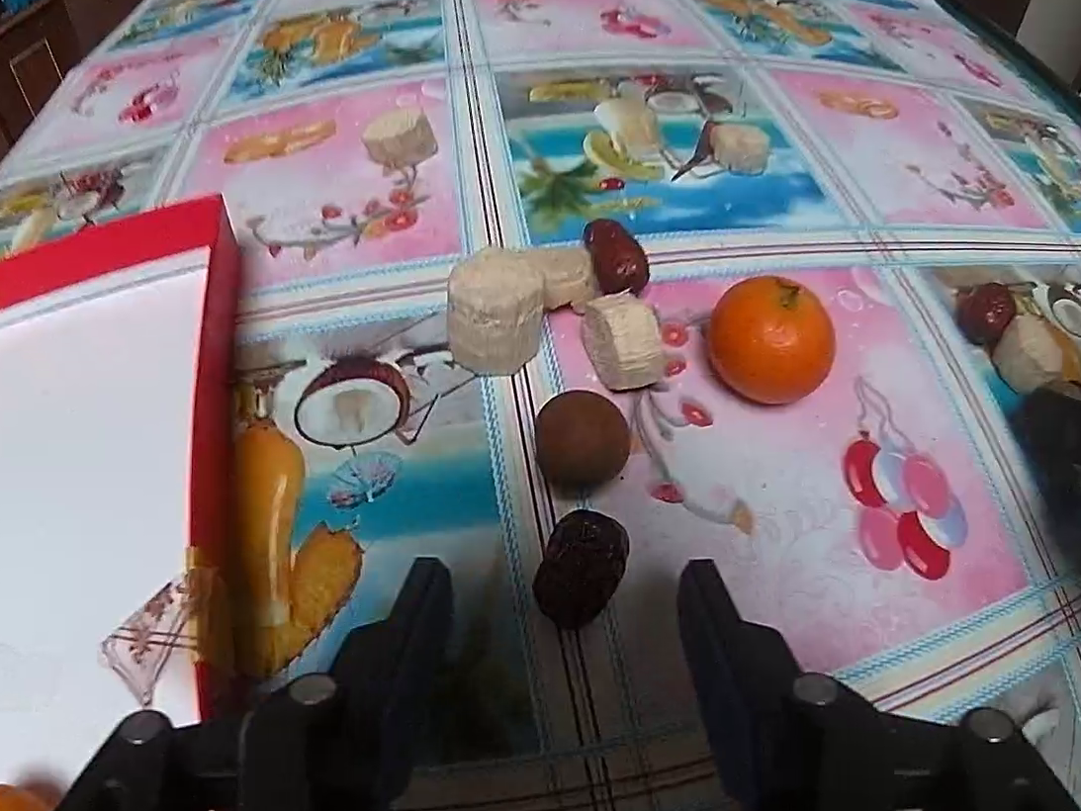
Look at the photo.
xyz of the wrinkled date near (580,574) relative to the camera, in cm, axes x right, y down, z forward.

0.3, 3.3, 12.4

